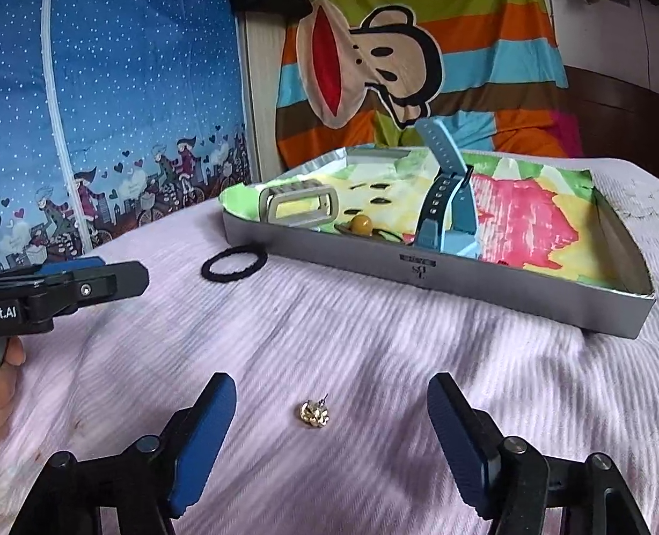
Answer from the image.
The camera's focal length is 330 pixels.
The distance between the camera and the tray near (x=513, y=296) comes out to 18 cm.
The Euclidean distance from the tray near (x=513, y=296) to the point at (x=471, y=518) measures 13 cm.
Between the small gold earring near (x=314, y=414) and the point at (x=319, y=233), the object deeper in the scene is the point at (x=319, y=233).
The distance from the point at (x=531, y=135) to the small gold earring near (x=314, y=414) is 131 cm.
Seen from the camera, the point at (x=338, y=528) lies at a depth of 9 cm.
